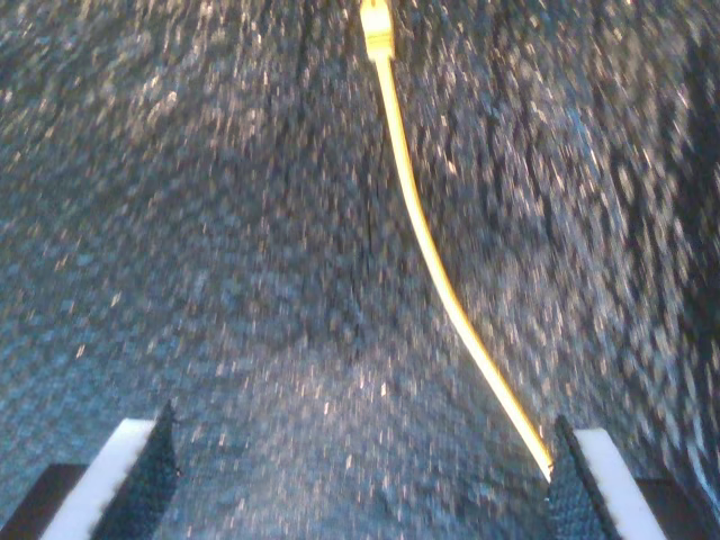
[request] distance the spot at (550, 135) and the spot at (438, 34)
A) 136 millimeters
B) 15 millimeters
C) 31 millimeters
D) 65 millimeters
[reply] D)
[request] What depth would a depth sensor at the camera report for the spot at (269, 356)?
A) 312 millimeters
B) 577 millimeters
[reply] A)
[request] How far into the scene is the spot at (101, 410), counting from the camera?
A) 447 millimeters
B) 640 millimeters
C) 311 millimeters
[reply] C)
[request] Depth to the spot at (566, 323), please.
A) 505 millimeters
B) 314 millimeters
C) 811 millimeters
D) 1305 millimeters
[reply] B)
[request] i need the depth for the spot at (438, 34)
A) 294 millimeters
B) 209 millimeters
[reply] A)
[request] What distance separates the spot at (317, 447) from the spot at (566, 323)?
A) 86 millimeters
B) 128 millimeters
[reply] B)
[request] Tell me if the spot at (550, 135) is nearer to the camera than 200 millimeters.
A) No
B) Yes
[reply] A)
